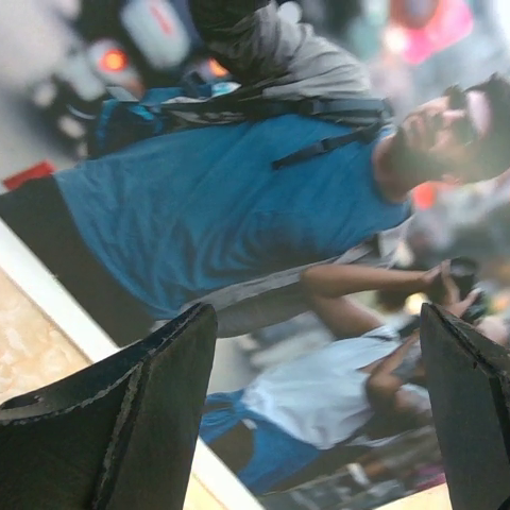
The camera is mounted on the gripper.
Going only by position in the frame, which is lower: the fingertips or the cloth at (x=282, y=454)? the cloth at (x=282, y=454)
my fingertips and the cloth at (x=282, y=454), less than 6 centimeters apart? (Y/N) N
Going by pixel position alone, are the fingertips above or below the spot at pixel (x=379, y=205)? below
